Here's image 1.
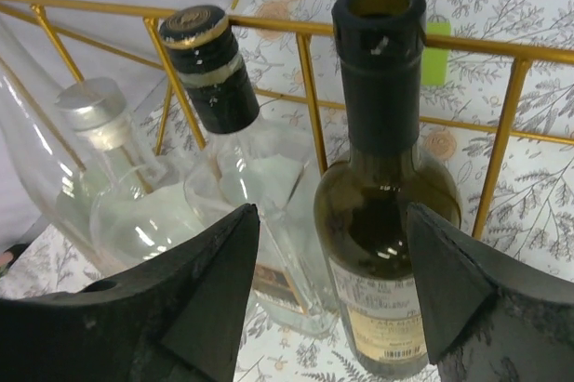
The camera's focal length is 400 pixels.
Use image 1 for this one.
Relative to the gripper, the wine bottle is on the right.
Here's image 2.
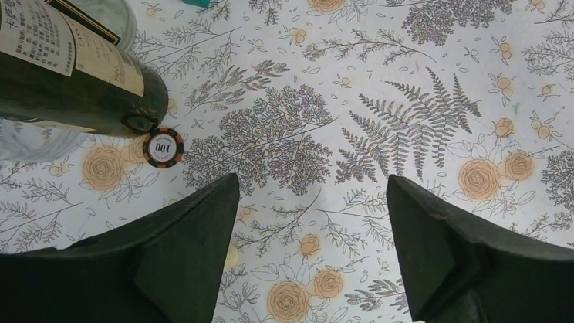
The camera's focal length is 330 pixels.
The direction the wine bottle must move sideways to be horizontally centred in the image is right.
